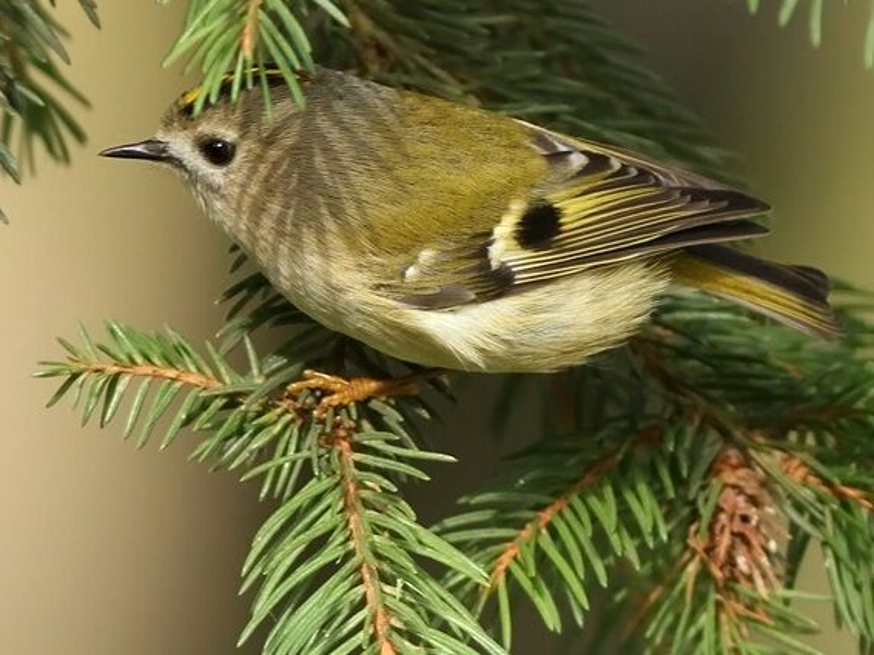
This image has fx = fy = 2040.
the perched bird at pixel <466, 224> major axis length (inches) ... 3
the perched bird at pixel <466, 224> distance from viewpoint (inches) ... 9
